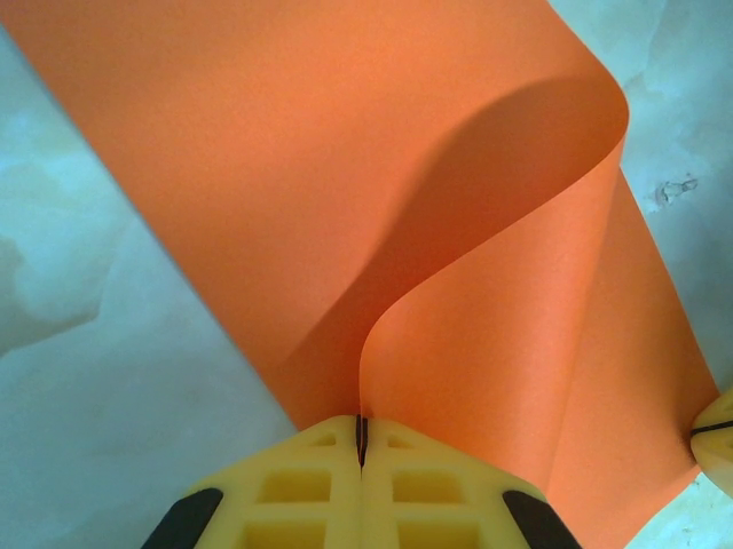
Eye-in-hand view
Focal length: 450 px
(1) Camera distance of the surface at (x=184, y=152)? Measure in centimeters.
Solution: approximately 8.4 cm
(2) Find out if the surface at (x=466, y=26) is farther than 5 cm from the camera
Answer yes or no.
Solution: yes
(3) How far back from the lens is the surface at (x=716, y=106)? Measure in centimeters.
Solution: approximately 11.8 cm
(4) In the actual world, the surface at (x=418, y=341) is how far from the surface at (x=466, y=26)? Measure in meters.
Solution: approximately 0.069 m
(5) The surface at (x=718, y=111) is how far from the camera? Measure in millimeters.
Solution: approximately 118 mm
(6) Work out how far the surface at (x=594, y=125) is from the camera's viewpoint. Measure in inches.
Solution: approximately 4.2 in
